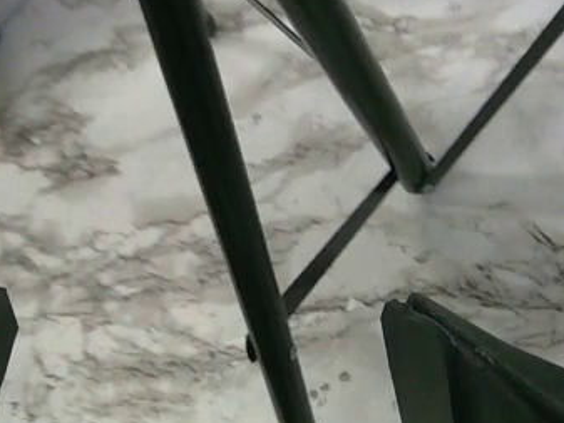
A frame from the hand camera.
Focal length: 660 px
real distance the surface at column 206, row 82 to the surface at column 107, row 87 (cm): 34.4
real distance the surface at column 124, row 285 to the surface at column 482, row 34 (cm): 25.7
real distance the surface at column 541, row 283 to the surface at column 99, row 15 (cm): 37.0
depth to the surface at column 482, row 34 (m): 0.370
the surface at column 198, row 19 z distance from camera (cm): 14.4
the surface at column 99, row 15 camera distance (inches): 19.7
